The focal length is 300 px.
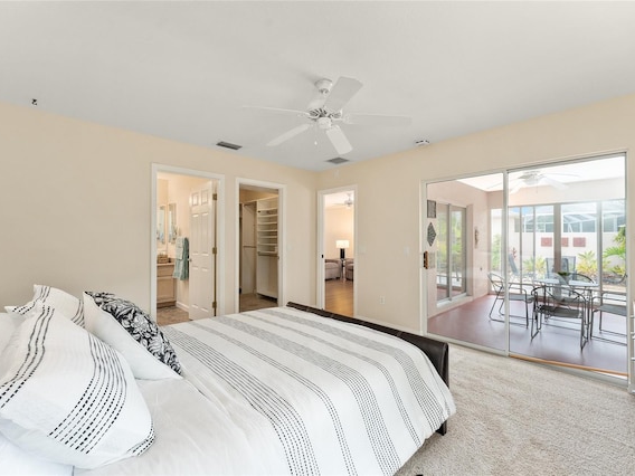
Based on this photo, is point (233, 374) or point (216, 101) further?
point (216, 101)

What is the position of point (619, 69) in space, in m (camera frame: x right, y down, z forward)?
(2.26, -1.26, 2.25)

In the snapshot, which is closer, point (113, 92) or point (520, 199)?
point (113, 92)

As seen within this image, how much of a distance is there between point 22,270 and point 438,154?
4697 mm

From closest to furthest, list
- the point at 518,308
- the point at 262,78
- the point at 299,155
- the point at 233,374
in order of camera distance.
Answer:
1. the point at 233,374
2. the point at 262,78
3. the point at 518,308
4. the point at 299,155

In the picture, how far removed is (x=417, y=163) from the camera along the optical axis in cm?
409

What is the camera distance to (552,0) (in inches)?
63.3

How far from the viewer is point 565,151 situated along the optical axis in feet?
9.72

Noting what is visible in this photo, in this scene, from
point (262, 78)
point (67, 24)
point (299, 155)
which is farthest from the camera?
point (299, 155)

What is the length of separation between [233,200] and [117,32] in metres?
2.57

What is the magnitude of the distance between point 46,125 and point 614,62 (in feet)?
15.9

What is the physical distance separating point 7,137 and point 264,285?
183 inches

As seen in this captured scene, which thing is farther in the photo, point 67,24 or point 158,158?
point 158,158

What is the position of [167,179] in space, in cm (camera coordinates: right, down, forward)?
(-301, -118, 594)

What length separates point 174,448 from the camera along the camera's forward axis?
0.94 metres

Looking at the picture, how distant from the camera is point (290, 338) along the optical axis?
2010 millimetres

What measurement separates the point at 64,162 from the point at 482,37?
3.82 m

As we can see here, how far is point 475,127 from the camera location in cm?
338

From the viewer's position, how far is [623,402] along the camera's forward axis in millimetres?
2364

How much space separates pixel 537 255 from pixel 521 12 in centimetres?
243

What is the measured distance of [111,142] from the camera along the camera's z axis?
3.29 meters

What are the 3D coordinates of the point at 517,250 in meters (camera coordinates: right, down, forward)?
(2.21, 0.14, 3.33)

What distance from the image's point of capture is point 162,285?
18.0ft
